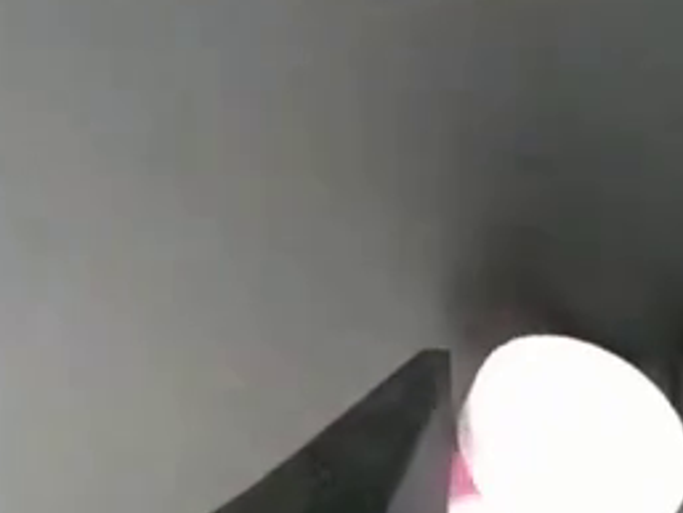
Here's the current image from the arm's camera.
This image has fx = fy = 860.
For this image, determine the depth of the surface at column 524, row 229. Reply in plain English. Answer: The distance between the lens and the surface at column 524, row 229 is 10.0 centimetres.
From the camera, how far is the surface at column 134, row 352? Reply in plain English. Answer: The surface at column 134, row 352 lies at roughly 13.2 centimetres from the camera.
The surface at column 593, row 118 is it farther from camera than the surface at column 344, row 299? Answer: No
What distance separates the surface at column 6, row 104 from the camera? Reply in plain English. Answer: The depth of the surface at column 6, row 104 is 12.0 centimetres.
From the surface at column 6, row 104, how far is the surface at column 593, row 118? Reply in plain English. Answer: Taking depth into account, the surface at column 6, row 104 and the surface at column 593, row 118 are 7.7 centimetres apart.
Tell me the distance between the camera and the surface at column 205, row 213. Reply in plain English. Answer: The distance from the camera to the surface at column 205, row 213 comes out to 11.6 centimetres.
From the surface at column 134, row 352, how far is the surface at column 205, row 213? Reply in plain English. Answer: The estimated distance from the surface at column 205, row 213 to the surface at column 134, row 352 is 2.8 centimetres.
